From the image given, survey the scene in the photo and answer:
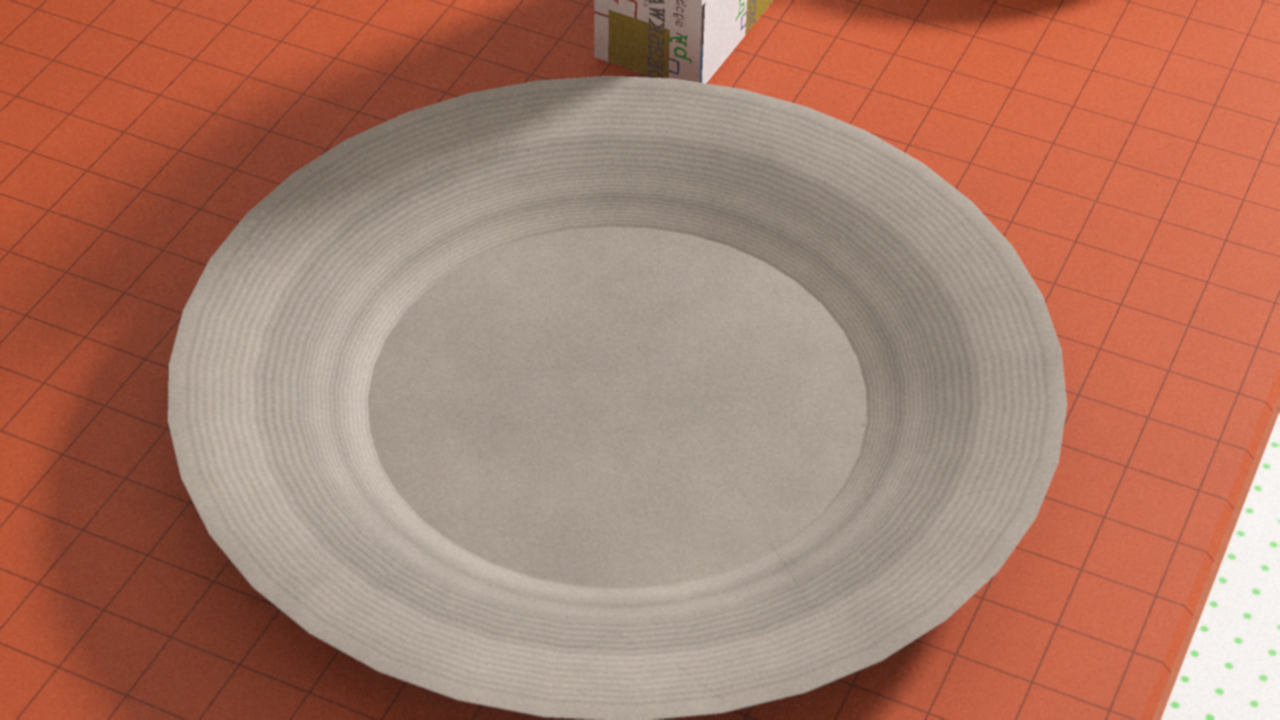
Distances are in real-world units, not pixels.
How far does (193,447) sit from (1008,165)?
20.5cm

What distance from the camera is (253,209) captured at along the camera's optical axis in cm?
52.9

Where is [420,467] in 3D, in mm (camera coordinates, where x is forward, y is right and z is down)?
(492, -45, 22)

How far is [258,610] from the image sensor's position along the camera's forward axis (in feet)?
1.54

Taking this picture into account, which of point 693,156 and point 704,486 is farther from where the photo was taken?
point 693,156

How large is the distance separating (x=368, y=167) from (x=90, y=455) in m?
0.09

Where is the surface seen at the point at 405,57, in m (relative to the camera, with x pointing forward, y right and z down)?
(0.592, -0.058, -0.074)

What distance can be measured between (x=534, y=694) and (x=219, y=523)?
0.242 feet

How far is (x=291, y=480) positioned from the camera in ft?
1.57

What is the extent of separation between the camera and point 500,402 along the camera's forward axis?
505 mm

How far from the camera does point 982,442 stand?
48.7 centimetres

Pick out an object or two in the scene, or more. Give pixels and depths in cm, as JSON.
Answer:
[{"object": "plate", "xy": [616, 398], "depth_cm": 50.6}]

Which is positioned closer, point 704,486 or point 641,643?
point 641,643

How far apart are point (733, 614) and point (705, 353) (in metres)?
0.08

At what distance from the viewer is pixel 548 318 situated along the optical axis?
0.52 metres

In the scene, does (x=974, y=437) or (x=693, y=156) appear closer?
(x=974, y=437)

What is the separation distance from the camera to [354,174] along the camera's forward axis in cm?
54.0

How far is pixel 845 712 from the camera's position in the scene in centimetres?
45.5
